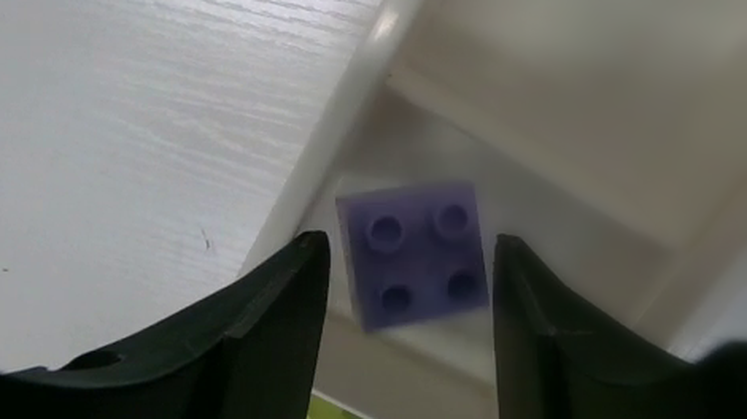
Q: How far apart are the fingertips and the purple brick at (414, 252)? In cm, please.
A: 0.4 cm
